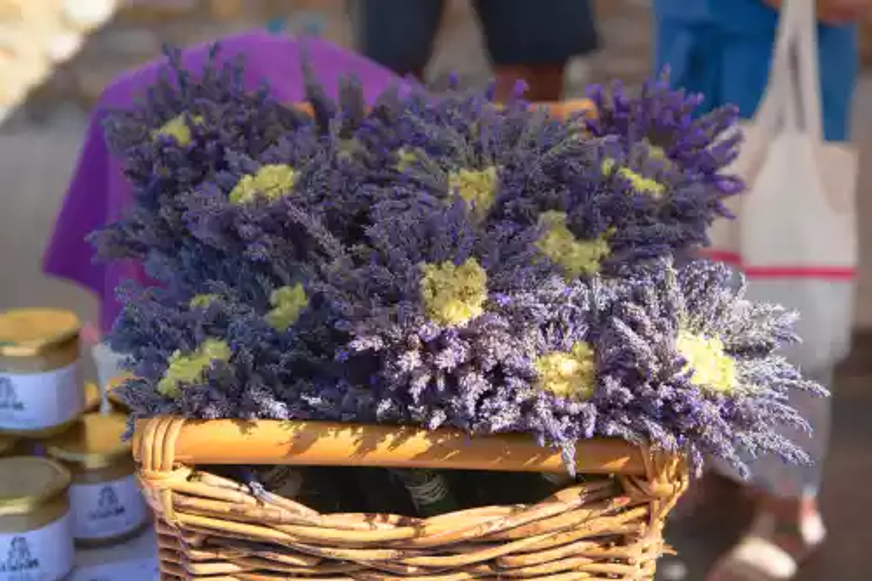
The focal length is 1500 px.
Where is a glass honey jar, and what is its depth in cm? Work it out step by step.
Position in the image: (100, 480)
Edge pixels: (86, 414), (114, 543)
Apparent size = sqrt((114 - 86)**2 + (543 - 414)**2) = 132 px
Actual size ~ 10.0 cm
Depth = focal length * actual size / apparent size = 1500 * 10.0 / 132 = 113.6 cm
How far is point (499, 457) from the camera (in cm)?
90.8
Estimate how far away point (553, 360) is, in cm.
91.5
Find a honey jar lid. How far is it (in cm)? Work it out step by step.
Position in the image: (93, 442)
Edge pixels: (46, 451), (122, 435)
Apparent size = sqrt((122 - 46)**2 + (451 - 435)**2) = 78 px
Actual size ~ 6.0 cm
Depth = focal length * actual size / apparent size = 1500 * 6.0 / 78 = 115.4 cm
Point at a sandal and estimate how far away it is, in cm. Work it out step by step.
Position in the image: (771, 550)
Edge pixels: (707, 580), (824, 527)
Apparent size = sqrt((824 - 707)**2 + (580 - 527)**2) = 128 px
Actual size ~ 16.0 cm
Depth = focal length * actual size / apparent size = 1500 * 16.0 / 128 = 187.5 cm
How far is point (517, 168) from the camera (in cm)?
100.7
